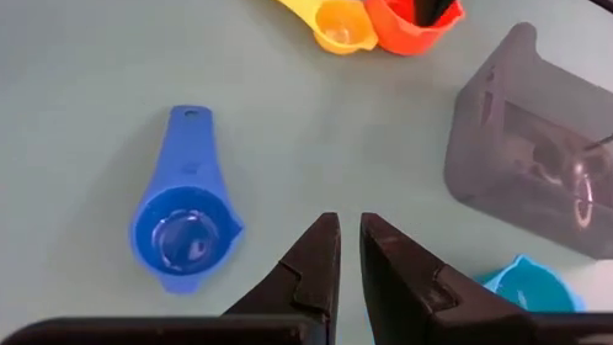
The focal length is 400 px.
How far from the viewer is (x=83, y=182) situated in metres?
0.263

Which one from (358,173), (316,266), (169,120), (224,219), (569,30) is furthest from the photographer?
(569,30)

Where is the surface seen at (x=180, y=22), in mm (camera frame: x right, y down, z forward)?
(-101, -120, 321)

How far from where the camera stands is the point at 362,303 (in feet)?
0.920

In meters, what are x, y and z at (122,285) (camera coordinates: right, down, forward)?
(-0.112, 0.069, 0.249)

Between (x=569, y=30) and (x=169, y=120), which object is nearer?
(x=169, y=120)

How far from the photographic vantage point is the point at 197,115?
0.959 ft

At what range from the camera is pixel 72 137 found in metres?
0.271

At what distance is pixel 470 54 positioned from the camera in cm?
38.9

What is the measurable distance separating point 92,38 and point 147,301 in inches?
7.64

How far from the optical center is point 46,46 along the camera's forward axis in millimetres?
288

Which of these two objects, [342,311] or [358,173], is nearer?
[342,311]

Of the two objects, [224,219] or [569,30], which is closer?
[224,219]

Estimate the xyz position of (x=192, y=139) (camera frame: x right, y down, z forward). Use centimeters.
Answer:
(-7.6, -2.2, 27.3)

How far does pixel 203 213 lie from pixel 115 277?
65 mm

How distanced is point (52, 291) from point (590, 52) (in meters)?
0.544

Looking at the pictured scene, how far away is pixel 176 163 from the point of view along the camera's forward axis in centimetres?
25.8

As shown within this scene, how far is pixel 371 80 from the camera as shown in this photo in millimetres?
348

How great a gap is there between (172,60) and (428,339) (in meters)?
0.297

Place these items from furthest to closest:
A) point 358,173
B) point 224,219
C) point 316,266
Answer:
point 358,173
point 224,219
point 316,266

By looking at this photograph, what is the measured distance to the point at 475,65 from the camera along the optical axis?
0.386m

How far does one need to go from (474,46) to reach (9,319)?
42.9 centimetres
